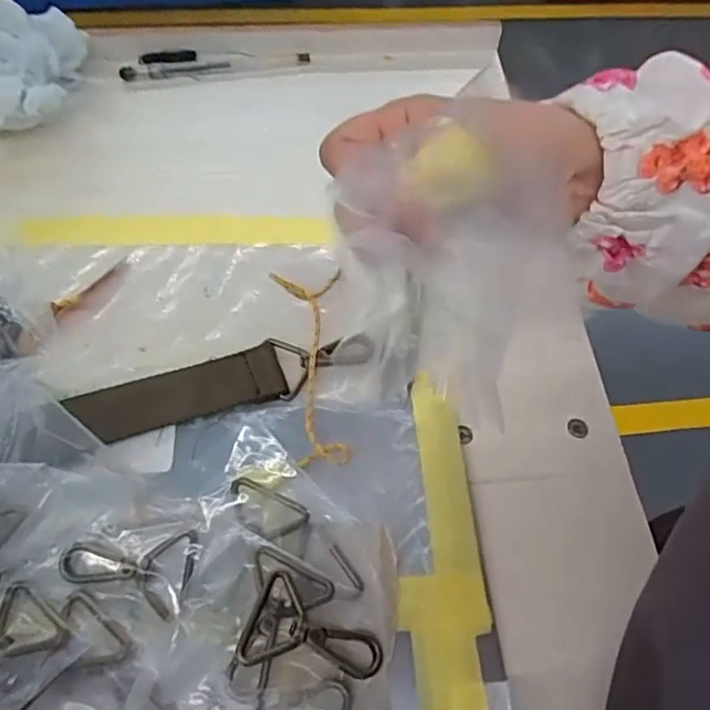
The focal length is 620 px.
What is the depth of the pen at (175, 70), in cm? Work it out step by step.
Edges: (118, 74), (231, 67)
Actual size parallel to the image plane: about 8.8 cm
Size in pixels = sqrt((231 - 118)^2 + (74 - 67)^2) = 113 px
Depth = focal length * actual size / size in pixels = 620 * 8.8 / 113 = 48.3 cm
